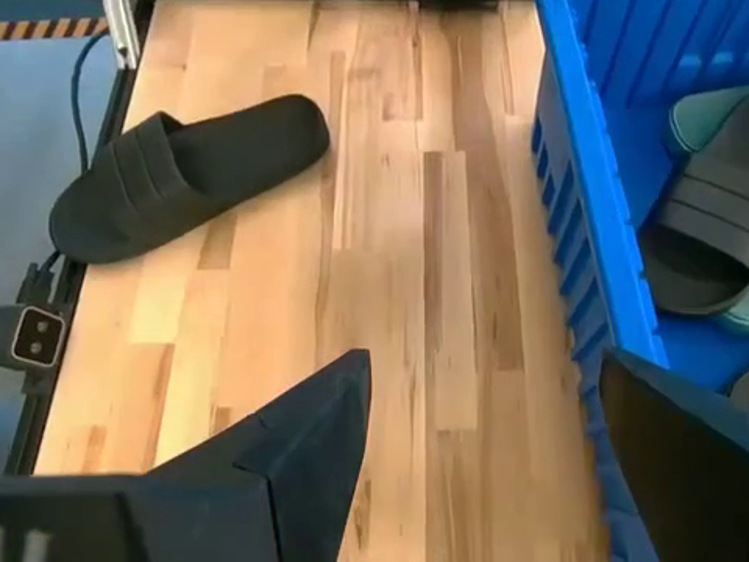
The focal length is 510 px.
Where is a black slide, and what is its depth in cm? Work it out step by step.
Location: (175, 172)
Endpoints: (51, 235), (310, 100)
Size in the image = sqrt((310 - 51)**2 + (235 - 100)**2) = 292 px
Actual size ~ 27.4 cm
Distance = focal length * actual size / size in the image = 510 * 27.4 / 292 = 47.9 cm
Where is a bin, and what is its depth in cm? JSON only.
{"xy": [637, 52], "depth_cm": 47.4}
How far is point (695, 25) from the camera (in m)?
0.453
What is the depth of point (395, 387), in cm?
44.5
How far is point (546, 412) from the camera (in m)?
0.442
